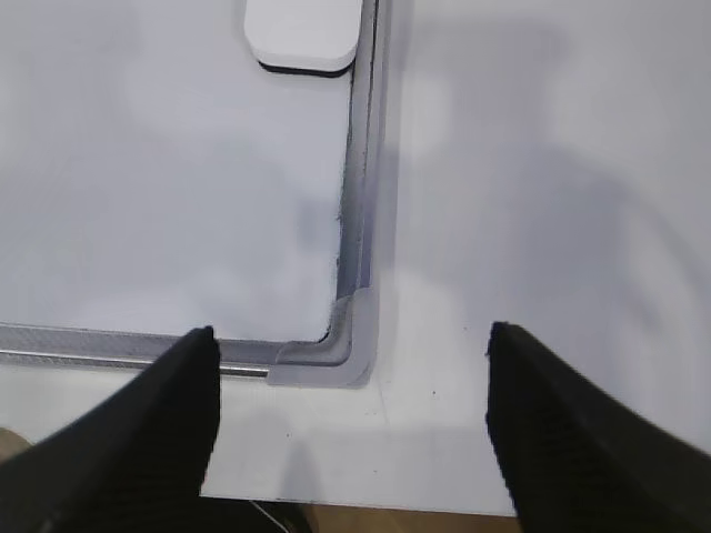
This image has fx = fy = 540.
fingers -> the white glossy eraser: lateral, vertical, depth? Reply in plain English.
I'd say 1.1 inches to the left, 2.2 inches up and 8.4 inches forward.
